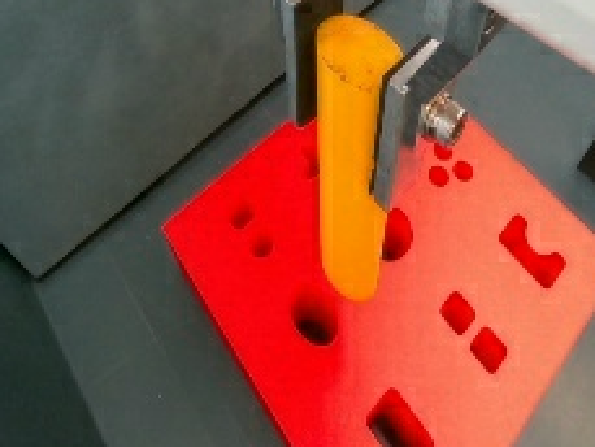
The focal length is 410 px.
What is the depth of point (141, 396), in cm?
28.9
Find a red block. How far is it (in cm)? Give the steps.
Position in the image: (404, 406)
Edge pixels: (273, 420), (523, 170)
Size in the image = sqrt((523 - 273)^2 + (420 - 170)^2) = 354 px
Real size: about 22.9 cm
Depth = focal length * real size / size in the image = 410 * 22.9 / 354 = 26.5 cm
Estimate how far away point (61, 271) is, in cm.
32.8
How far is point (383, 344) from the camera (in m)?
0.26
